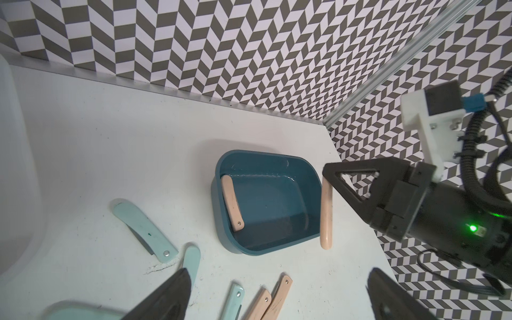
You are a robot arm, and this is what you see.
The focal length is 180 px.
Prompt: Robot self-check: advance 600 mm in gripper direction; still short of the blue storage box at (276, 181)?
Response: No.

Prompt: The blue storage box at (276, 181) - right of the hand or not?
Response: Yes.

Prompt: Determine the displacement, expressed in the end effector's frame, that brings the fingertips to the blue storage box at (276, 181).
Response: Right by 13 mm; down by 129 mm; forward by 312 mm.

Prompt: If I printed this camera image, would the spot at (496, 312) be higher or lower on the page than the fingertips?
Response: Lower.

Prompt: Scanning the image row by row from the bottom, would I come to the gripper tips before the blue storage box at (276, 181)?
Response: Yes.

